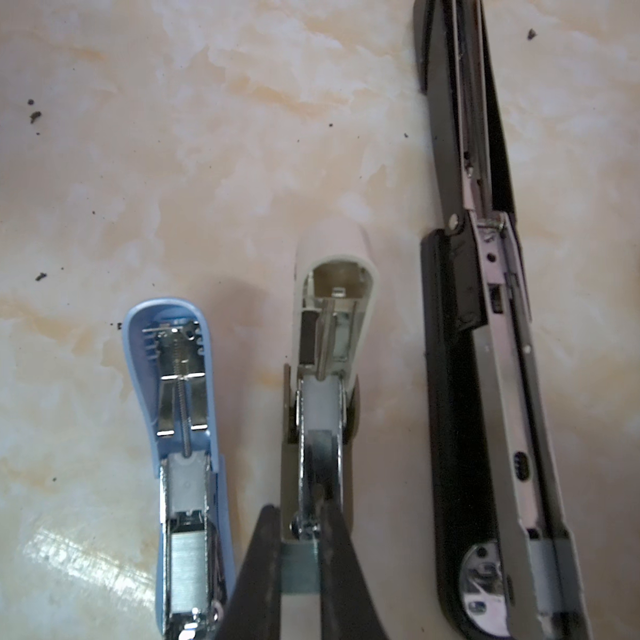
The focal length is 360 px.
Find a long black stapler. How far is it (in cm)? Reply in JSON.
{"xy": [508, 574], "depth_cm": 11.4}
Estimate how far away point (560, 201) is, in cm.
17.7
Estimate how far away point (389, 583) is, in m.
0.135
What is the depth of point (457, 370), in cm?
14.4
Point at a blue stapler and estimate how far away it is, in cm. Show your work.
Pixel: (166, 336)
Endpoints: (154, 472), (223, 463)
Size in the image = √((223 - 154)² + (472 - 463)²) = 70 px
Physical size ≈ 2.4 cm
Depth = focal length · physical size / size in the image = 360 · 2.4 / 70 = 12.3 cm
